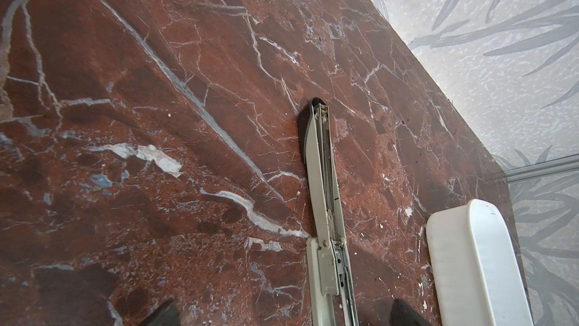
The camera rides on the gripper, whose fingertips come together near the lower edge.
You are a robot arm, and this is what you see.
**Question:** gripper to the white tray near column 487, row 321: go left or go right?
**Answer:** right

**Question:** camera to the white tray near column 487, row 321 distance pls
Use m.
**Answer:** 0.257 m

